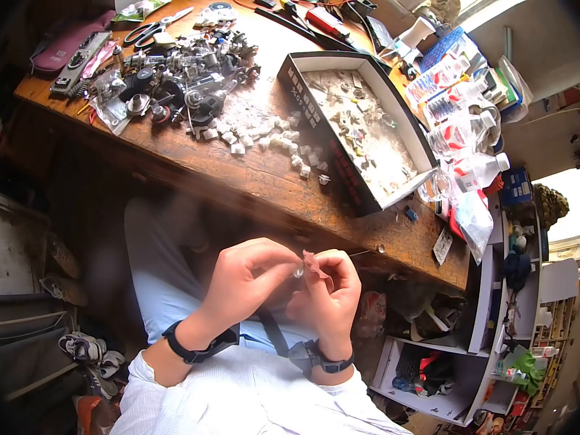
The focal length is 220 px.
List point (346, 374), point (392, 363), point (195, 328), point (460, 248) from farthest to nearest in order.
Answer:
point (392, 363) → point (460, 248) → point (346, 374) → point (195, 328)

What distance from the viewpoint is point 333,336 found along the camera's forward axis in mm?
258

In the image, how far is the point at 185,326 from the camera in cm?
23.2

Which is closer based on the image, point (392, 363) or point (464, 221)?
point (464, 221)

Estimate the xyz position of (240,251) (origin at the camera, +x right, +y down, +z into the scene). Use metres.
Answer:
(-0.052, 0.035, 0.231)

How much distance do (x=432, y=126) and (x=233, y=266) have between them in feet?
2.240

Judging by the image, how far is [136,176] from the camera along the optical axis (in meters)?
0.330

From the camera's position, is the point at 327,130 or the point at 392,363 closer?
the point at 327,130

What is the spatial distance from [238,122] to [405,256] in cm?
39.4

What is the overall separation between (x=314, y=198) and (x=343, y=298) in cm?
15.9

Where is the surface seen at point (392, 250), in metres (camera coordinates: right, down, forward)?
(0.194, 0.063, 0.390)

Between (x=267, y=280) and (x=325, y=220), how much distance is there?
14.8 centimetres

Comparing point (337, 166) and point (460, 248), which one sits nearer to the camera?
point (337, 166)

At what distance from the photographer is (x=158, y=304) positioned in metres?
0.407

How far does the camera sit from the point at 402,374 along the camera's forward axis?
117.8cm

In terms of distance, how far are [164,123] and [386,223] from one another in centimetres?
41.7

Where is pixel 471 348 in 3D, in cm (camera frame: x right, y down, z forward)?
(94.8, 68.6, 72.0)

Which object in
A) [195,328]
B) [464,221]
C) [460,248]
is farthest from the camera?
[460,248]

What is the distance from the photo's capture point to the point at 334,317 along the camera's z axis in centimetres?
24.8

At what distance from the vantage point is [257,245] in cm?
24.0

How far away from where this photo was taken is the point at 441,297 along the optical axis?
3.955 feet

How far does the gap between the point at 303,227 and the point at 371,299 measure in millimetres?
1042

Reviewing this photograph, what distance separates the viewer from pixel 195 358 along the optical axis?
0.237m
